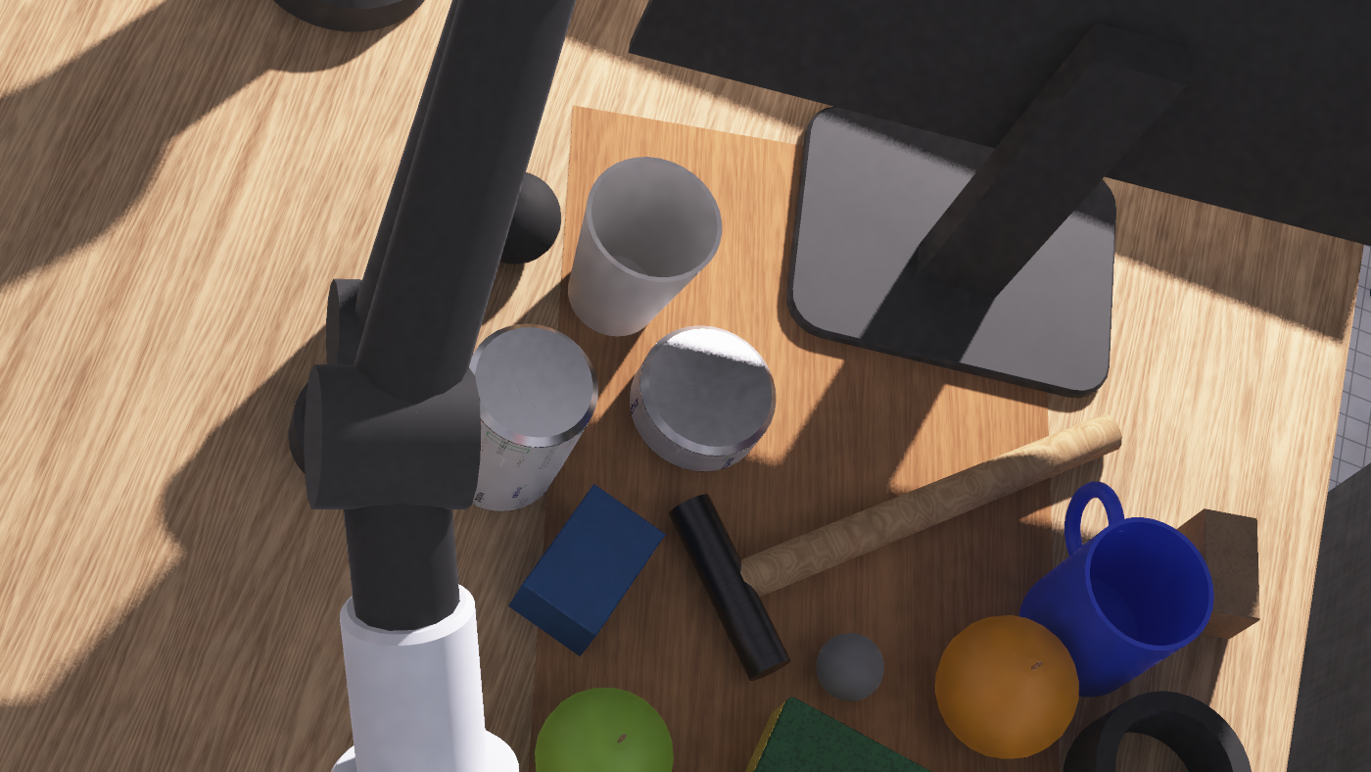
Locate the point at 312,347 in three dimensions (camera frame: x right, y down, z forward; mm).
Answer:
(-220, -23, 1346)

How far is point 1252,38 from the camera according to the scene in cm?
123.8

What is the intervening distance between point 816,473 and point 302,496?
31.5cm

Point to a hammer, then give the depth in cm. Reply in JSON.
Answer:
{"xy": [859, 534], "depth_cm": 136.4}

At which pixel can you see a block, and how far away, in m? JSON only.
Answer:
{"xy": [587, 570], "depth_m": 1.291}

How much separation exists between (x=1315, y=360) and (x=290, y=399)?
0.689 m

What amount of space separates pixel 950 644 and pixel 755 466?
6.37 inches

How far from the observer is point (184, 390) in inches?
51.71

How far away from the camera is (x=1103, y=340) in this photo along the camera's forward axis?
1.486m

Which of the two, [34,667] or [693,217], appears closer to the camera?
[34,667]

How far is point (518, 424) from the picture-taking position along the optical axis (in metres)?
1.239

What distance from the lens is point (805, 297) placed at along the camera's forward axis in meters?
1.438

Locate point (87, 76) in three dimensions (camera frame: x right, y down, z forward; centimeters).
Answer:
(-36.1, -18.7, 137.6)

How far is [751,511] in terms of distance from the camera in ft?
4.526

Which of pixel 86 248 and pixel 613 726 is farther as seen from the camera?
pixel 86 248

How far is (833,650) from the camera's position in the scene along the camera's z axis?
4.336 ft

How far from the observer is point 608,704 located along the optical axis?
48.70 inches

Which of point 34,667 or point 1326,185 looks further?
point 1326,185

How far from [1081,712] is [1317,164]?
14.06 inches
